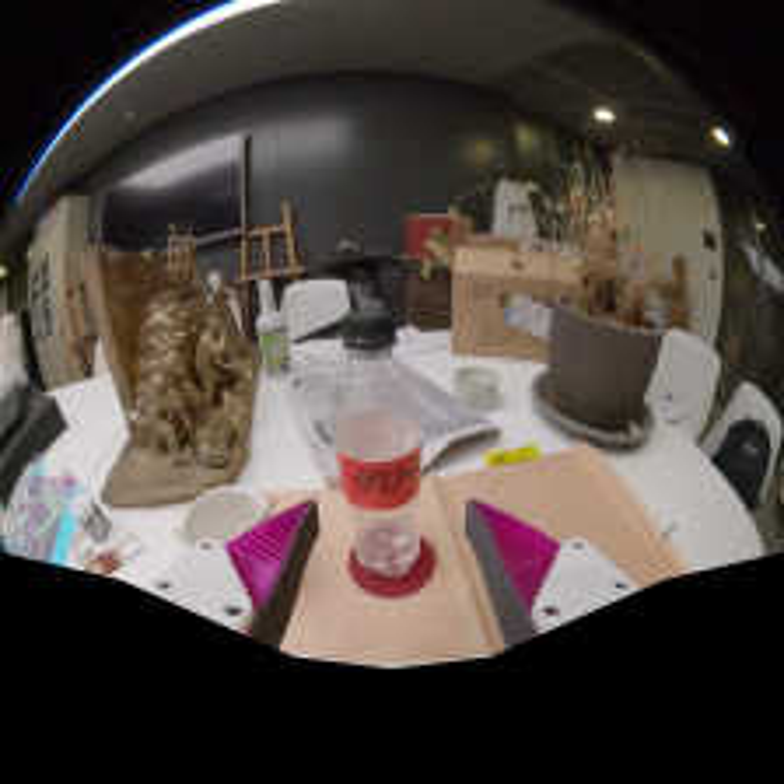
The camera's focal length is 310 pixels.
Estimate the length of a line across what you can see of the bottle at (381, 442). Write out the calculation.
Real size ≈ 5.5 cm
Edge pixels: (334, 442), (421, 442)
Size in pixels = 421 - 334 = 87 px
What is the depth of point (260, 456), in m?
0.44
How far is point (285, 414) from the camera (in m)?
0.54
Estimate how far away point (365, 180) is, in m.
1.86
